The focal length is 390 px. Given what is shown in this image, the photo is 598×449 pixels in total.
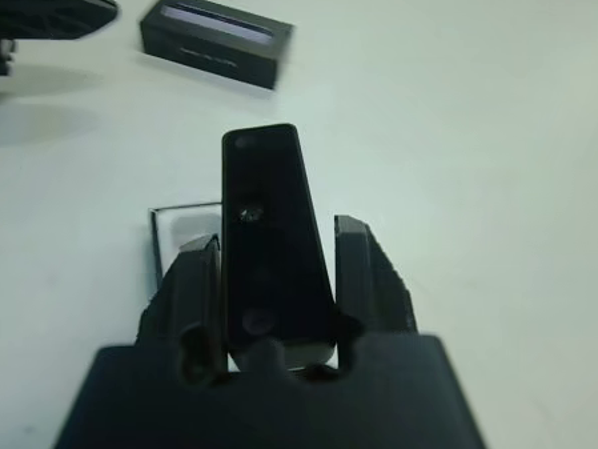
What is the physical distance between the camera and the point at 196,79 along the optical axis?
31.4 centimetres

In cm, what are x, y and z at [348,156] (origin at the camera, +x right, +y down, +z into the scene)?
(3.6, -5.0, 29.7)

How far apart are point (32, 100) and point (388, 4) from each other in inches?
13.96

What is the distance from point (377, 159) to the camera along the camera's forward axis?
30.2 centimetres

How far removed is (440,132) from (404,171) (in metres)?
0.061

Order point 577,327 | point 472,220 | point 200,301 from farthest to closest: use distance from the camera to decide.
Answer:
point 472,220
point 577,327
point 200,301

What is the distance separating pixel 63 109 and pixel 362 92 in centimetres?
23.0

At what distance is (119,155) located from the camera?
0.256 metres

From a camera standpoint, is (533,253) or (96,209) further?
(533,253)

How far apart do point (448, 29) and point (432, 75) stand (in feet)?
0.288

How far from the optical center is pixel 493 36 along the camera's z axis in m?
0.438

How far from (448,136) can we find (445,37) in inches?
5.80

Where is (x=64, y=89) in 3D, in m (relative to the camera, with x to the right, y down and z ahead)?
(-0.167, -0.096, 0.279)

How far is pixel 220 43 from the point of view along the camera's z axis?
0.995ft

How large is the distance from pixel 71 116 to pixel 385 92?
0.246 meters

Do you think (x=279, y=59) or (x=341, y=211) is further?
(x=279, y=59)

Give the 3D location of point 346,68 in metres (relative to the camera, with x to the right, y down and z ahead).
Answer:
(0.041, -0.136, 0.359)

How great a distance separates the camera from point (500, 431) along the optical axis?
201mm

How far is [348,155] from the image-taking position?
11.73 inches

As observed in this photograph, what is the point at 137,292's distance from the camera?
0.675 ft

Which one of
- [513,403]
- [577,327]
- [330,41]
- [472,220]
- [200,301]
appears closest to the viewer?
[200,301]

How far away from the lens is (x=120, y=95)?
0.944 feet

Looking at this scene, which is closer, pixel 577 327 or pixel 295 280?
pixel 295 280
